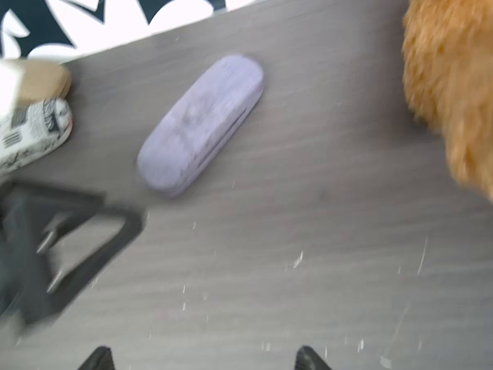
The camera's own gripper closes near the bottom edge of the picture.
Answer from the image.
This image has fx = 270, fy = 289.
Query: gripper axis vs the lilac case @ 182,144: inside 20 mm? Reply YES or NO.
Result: NO
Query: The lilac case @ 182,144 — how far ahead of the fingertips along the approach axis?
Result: 0.216 m forward.
